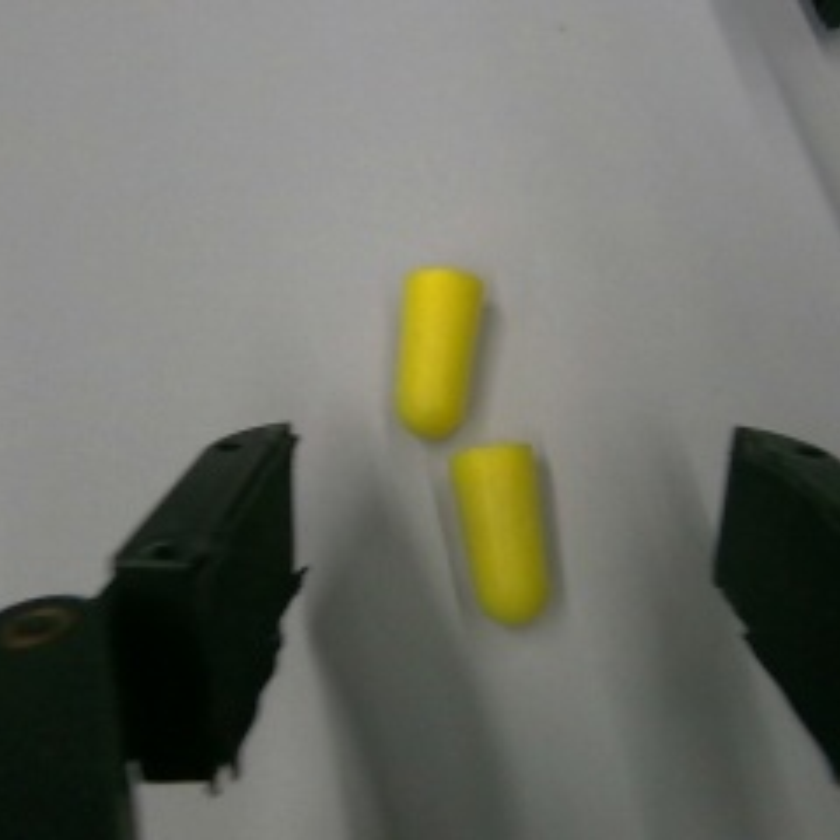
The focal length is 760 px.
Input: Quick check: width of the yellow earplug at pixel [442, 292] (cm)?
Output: 1.1 cm.
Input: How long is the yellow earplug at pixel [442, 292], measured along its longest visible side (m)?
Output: 0.025 m.
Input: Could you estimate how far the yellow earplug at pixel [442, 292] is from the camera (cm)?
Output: 11.0 cm.
